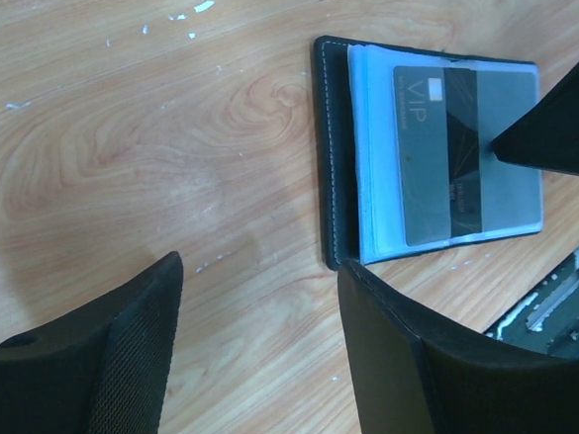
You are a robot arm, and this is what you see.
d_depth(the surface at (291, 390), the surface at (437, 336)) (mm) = 108
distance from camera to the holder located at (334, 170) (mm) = 189
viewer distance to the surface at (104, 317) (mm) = 89
